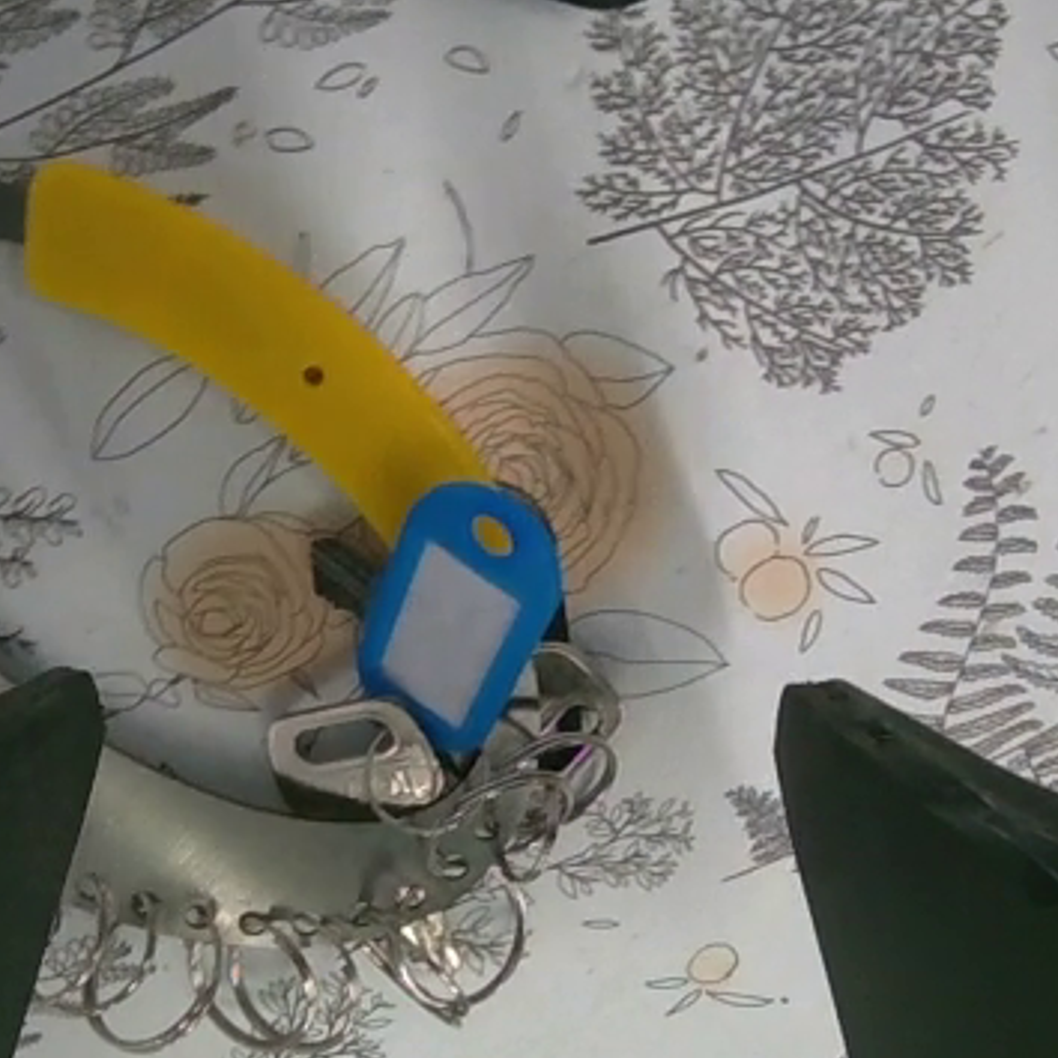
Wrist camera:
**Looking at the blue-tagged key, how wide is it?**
Approximately 23 millimetres.

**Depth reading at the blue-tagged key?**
Approximately 149 millimetres.

